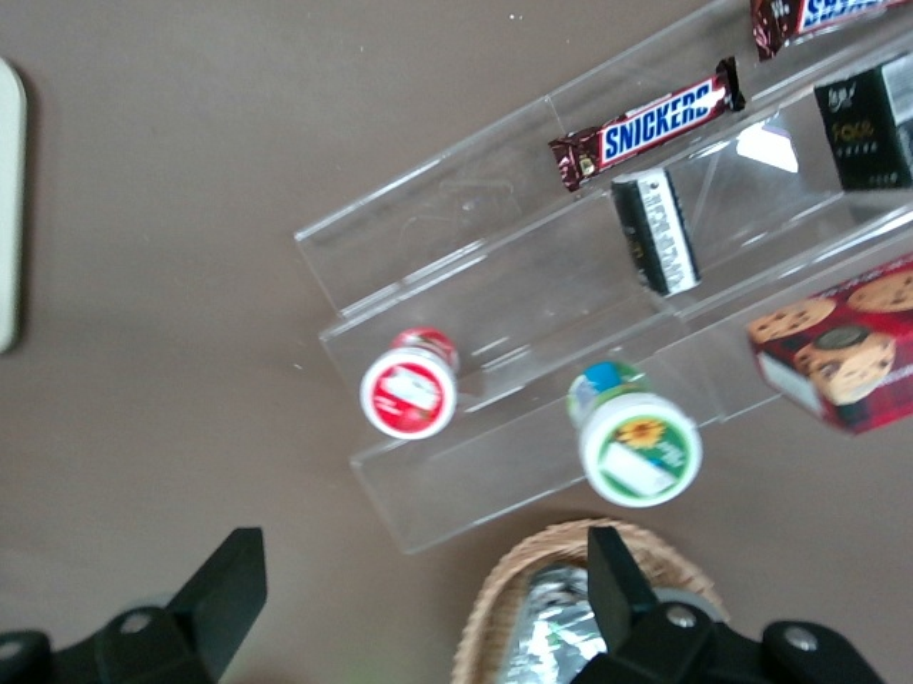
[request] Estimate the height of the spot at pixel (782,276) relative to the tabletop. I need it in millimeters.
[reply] ~148 millimeters.
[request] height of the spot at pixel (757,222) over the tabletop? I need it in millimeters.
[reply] ~19 millimeters.
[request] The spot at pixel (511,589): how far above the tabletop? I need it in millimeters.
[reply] ~45 millimeters.
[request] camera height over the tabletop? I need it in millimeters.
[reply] ~480 millimeters.
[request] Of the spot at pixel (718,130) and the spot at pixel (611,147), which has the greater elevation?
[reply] The spot at pixel (611,147).
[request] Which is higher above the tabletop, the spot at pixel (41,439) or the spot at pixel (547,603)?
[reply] The spot at pixel (547,603).
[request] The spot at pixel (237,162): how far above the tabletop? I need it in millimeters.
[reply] ~0 millimeters.
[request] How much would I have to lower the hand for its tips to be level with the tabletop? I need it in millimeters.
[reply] ~342 millimeters.
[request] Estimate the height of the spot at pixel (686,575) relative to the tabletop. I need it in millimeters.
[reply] ~50 millimeters.
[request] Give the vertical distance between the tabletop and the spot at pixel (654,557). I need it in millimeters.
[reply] ~39 millimeters.
